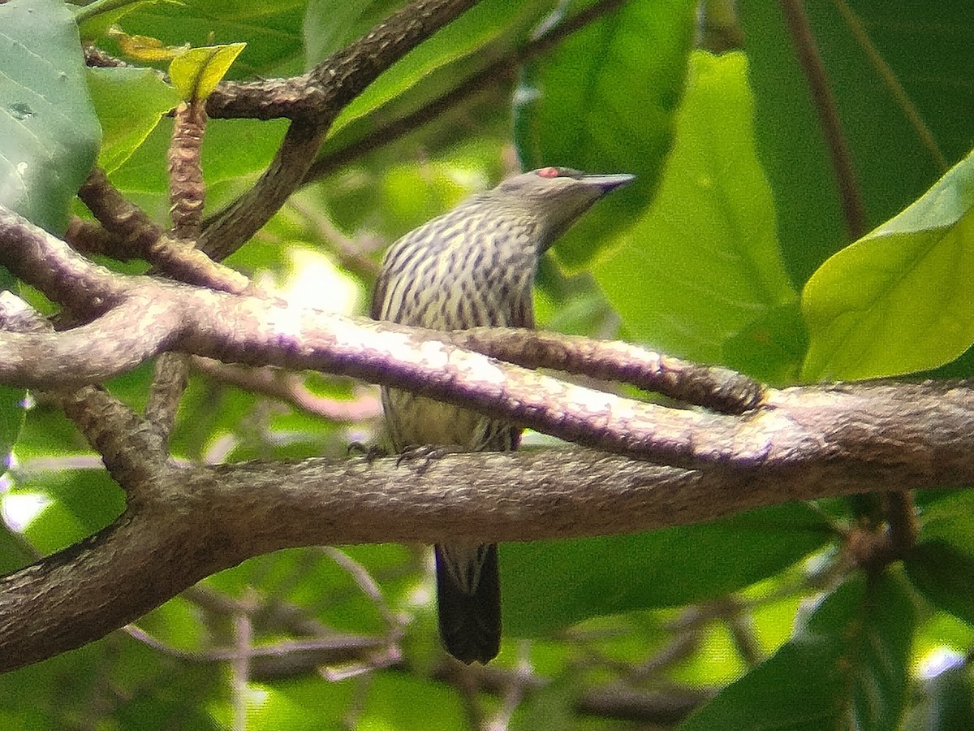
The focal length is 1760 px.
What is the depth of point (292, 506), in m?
0.526
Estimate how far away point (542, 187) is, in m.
0.756
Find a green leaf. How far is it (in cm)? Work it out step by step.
Position in the image: (649, 567)
Edges: (503, 596), (828, 529)
Size in pixels = √((828 − 503)² + (596 − 529)²) = 332 px
True size ≈ 12.8 cm
Depth = focal length × true size ÷ size in pixels = 1760 × 12.8 ÷ 332 = 67.9 cm
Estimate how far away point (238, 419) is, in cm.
93.9
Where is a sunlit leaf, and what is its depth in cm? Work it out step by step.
Position in the image: (701, 228)
Edges: (681, 354), (730, 55)
Size in pixels = √((730 − 681)² + (354 − 55)²) = 303 px
True size ≈ 12.9 cm
Depth = focal length × true size ÷ size in pixels = 1760 × 12.9 ÷ 303 = 74.9 cm
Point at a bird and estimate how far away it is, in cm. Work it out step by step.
Position in the image: (474, 296)
Edges: (447, 650), (502, 182)
Size in pixels = √((502 − 447)² + (650 − 182)²) = 471 px
True size ≈ 19.9 cm
Depth = focal length × true size ÷ size in pixels = 1760 × 19.9 ÷ 471 = 74.4 cm
